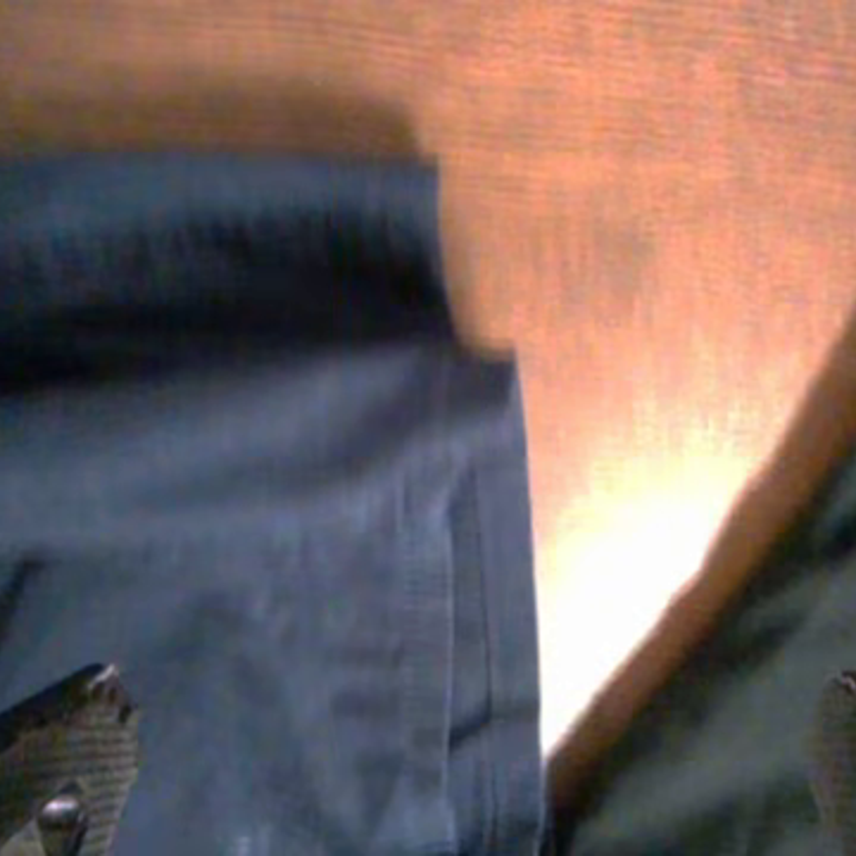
Does the navy cloth at <124, 429> lie left or right of the jaws?
Answer:
Left.
In the eye-in-hand camera, how far vertically is the navy cloth at <124, 429> from the gripper's approach line? Measure in mm.
Answer:
4 mm up.
